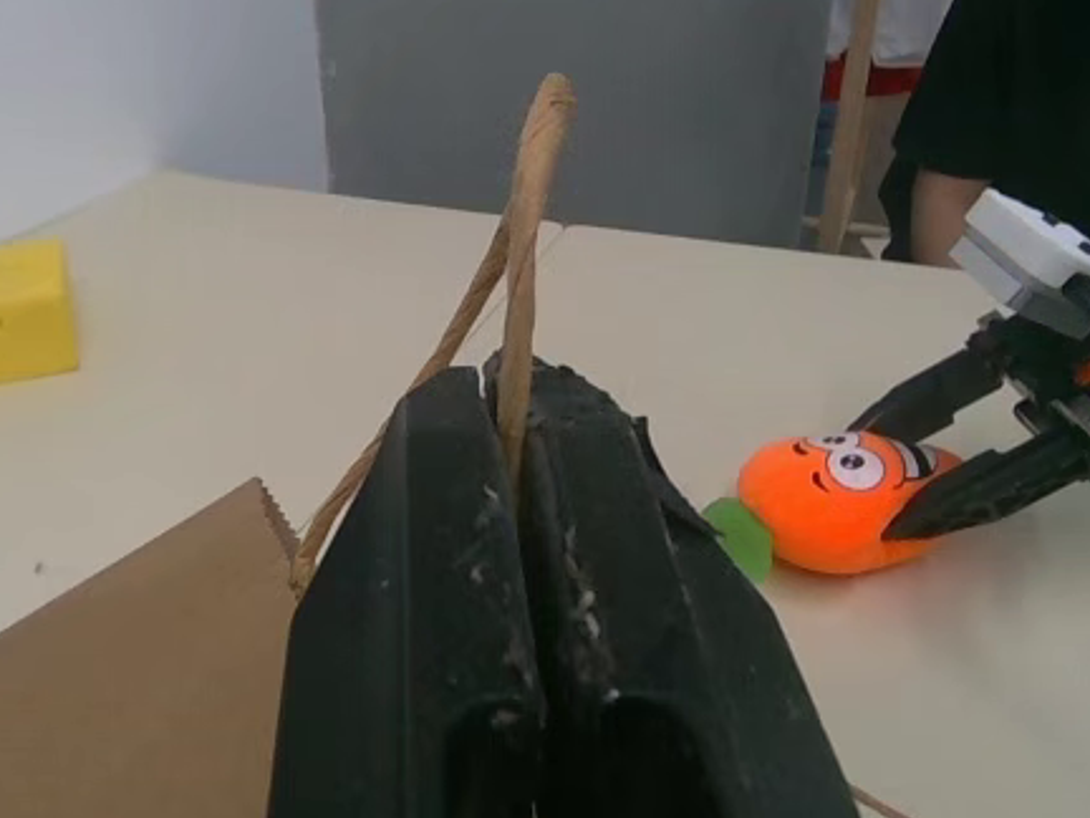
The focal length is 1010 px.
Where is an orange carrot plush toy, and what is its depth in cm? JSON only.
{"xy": [823, 493], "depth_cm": 38.3}
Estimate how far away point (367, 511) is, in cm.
7.1
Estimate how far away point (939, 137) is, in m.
0.935
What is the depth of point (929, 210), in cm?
94.6
